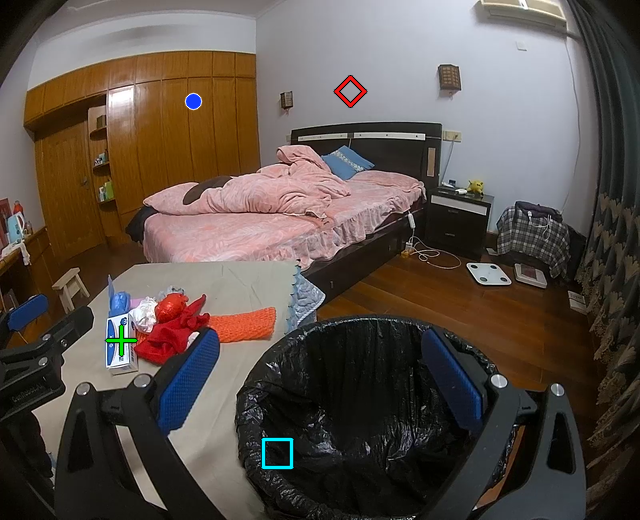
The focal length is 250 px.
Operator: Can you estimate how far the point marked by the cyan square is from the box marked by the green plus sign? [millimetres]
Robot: About 309 mm
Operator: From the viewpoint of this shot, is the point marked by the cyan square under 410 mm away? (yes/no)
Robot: Yes
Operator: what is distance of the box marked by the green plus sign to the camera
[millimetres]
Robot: About 296 mm
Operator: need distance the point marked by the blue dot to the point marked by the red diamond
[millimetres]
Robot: About 2097 mm
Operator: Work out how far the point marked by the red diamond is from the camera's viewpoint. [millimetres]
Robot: About 2158 mm
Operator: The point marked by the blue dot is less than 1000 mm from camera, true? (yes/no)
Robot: No
